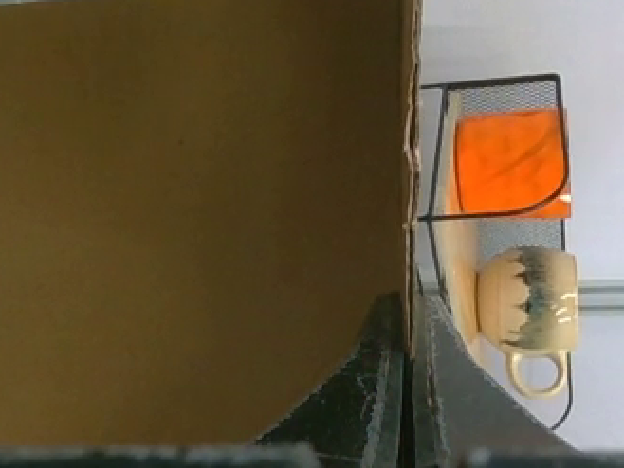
**Question:** Between the upright cardboard panel located at (101, 222) and the point at (433, 103), which is at greater depth?
(A) the point at (433, 103)
(B) the upright cardboard panel located at (101, 222)
**Answer:** A

**Question:** How far is the point at (203, 40) away from the upright cardboard panel located at (101, 222)?
(A) 5.0 cm
(B) 10.3 cm
**Answer:** A

**Question:** Need depth of the point at (203, 40) from the camera.
(A) 103.9 cm
(B) 32.7 cm
(C) 18.3 cm
(D) 58.3 cm
**Answer:** C

**Question:** Tell me whether the point at (501, 54) is closer to the camera than the point at (613, 328).
(A) Yes
(B) No
**Answer:** A

